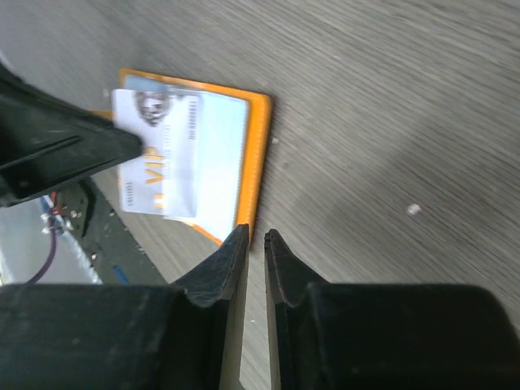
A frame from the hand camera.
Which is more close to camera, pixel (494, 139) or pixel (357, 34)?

pixel (494, 139)

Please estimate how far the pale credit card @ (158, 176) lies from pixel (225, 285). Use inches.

6.2 inches

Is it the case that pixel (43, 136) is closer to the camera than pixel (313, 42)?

no

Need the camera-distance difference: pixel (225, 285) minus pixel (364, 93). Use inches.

-2.4 inches

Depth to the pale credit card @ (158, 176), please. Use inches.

8.6 inches

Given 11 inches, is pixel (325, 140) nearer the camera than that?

yes

